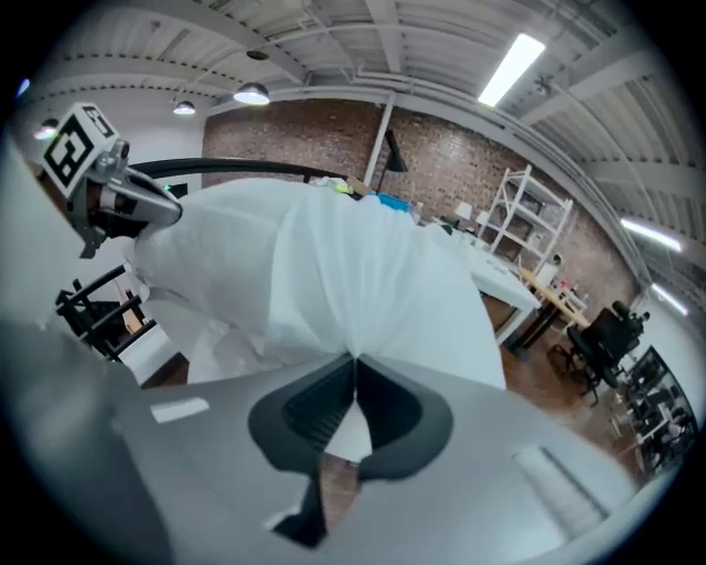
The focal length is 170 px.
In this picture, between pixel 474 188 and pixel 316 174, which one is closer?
pixel 316 174

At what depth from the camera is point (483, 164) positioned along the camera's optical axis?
1970 millimetres

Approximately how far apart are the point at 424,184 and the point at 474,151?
3.386 feet

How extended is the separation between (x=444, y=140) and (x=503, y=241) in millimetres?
1987

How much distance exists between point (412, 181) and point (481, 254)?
6.566ft

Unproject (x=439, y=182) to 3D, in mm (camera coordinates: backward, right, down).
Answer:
(-2347, 1386, -1509)

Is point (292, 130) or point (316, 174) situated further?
point (292, 130)

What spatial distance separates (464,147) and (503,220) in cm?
135.8

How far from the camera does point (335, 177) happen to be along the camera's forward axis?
1.940 meters

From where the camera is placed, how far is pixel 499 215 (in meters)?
2.186

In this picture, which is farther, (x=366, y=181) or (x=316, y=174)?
(x=366, y=181)

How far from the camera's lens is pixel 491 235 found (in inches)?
92.51

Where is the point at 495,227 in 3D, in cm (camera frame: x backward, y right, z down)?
(-198.4, 209.4, -69.6)

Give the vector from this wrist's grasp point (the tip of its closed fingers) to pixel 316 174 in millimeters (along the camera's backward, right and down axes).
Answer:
(-1420, -390, -1073)

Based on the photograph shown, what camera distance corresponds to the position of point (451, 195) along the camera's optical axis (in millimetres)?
2367

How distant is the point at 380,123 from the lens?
7.228 ft

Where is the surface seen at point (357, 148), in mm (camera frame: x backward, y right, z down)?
(-2510, 53, -2222)

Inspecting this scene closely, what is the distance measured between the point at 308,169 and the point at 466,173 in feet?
8.013

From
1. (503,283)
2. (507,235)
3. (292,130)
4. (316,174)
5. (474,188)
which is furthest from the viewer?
(292,130)

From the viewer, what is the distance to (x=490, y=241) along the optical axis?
7.827ft

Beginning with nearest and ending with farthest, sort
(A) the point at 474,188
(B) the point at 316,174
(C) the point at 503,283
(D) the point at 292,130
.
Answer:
(C) the point at 503,283, (B) the point at 316,174, (A) the point at 474,188, (D) the point at 292,130

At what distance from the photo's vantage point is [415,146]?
2.217 meters

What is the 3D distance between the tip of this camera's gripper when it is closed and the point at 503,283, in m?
0.982

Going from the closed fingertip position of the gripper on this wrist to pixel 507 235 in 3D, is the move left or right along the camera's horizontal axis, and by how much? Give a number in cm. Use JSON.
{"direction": "right", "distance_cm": 218.2}

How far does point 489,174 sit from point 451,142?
0.795 m

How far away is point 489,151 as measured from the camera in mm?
1844
